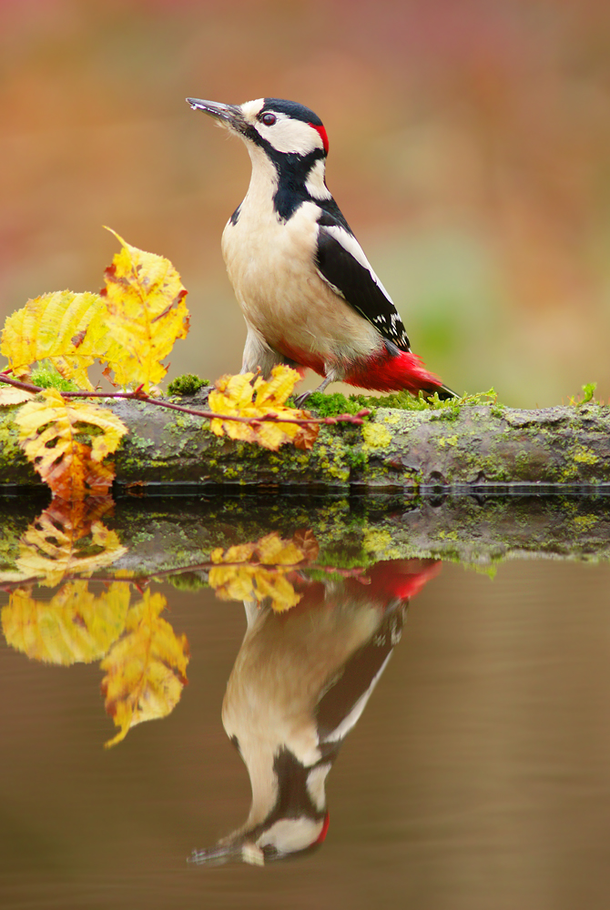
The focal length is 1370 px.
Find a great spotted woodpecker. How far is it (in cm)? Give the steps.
Location: (307, 262)
Opposite edges: (241, 106), (364, 388)
Span in the image = sqrt((364 - 241)**2 + (388 - 106)**2) = 308 px
Physical span ~ 14.4 cm
Depth = focal length * physical span / span in the image = 1370 * 14.4 / 308 = 64.1 cm
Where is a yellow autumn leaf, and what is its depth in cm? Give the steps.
Location: (143, 312)
Opposite edges: (141, 250), (147, 390)
Span in the image = sqrt((147 - 141)**2 + (390 - 250)**2) = 140 px
Physical span ~ 5.8 cm
Depth = focal length * physical span / span in the image = 1370 * 5.8 / 140 = 56.8 cm
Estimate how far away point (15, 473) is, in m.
0.593
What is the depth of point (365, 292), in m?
0.643
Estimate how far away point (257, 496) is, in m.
0.595
